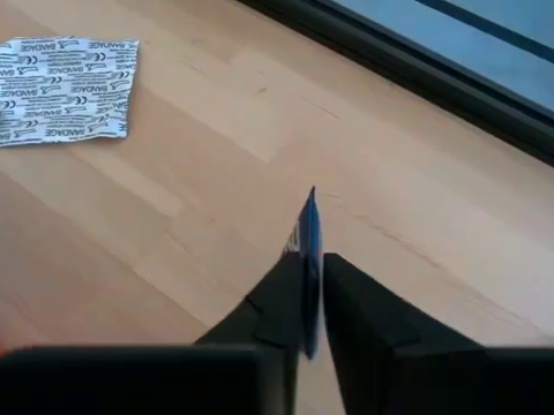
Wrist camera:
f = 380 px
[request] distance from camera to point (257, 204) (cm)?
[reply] 21.3
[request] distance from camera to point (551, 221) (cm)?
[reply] 21.3
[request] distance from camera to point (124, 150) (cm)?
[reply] 22.4
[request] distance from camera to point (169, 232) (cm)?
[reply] 20.5
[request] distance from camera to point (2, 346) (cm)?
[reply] 18.0
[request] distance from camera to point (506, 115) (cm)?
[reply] 22.7
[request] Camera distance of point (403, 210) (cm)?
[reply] 21.4
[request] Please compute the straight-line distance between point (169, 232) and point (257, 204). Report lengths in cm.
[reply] 5.1
